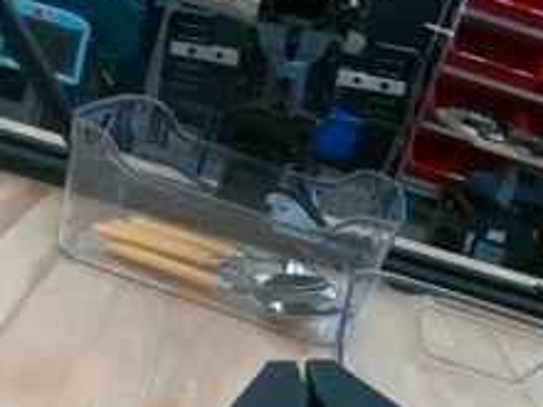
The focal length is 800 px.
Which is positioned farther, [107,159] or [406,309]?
[406,309]

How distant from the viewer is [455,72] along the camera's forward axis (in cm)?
370.1

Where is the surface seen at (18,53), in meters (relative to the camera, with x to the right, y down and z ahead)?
(-0.217, -0.129, 0.678)

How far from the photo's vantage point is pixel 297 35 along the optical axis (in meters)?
0.58

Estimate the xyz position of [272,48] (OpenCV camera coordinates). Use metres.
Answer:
(0.000, -0.112, 0.585)

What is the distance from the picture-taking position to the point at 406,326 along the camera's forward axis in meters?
0.66

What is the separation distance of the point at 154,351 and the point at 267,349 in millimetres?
89

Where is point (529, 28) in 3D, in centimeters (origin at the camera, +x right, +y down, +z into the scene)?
(115.9, -78.7, 371.0)

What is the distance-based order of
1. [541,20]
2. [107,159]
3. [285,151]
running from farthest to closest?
[541,20] > [285,151] > [107,159]

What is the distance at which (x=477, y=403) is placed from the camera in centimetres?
56.6

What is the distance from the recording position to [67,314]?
0.50m

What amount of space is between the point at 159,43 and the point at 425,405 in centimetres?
216.7

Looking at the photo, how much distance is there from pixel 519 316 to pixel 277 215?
0.29 m

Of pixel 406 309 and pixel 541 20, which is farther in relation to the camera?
pixel 541 20

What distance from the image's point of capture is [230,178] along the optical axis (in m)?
0.64

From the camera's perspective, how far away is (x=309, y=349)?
1.848 ft

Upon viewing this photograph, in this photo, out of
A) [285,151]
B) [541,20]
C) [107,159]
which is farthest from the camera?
[541,20]

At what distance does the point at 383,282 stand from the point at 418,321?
0.07 m

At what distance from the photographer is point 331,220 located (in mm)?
633

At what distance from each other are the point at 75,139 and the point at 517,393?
377 millimetres

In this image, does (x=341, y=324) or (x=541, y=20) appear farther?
(x=541, y=20)

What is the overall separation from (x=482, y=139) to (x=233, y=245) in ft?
9.25

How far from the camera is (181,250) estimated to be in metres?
0.59
